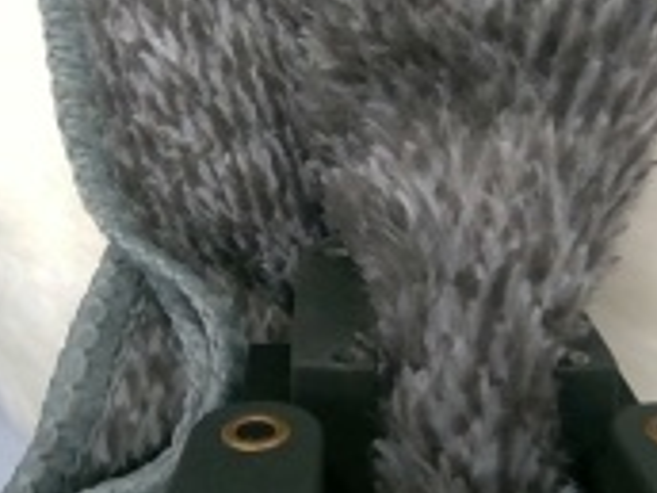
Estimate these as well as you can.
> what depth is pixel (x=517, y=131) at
Its depth is about 3.4 in.
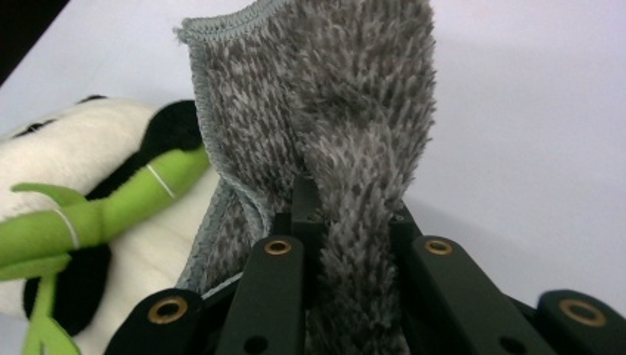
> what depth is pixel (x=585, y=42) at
Its depth is about 8.0 in.
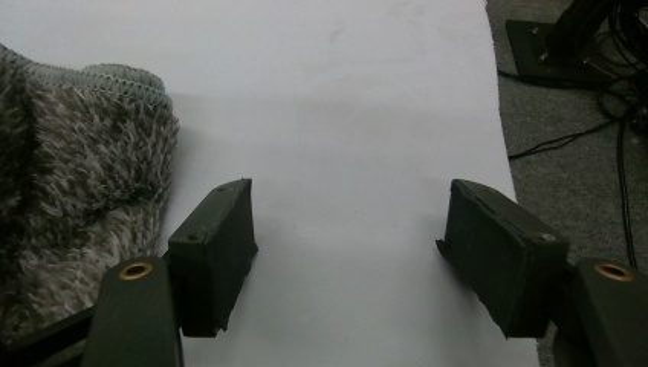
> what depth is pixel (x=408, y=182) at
Its depth is about 4.8 in.
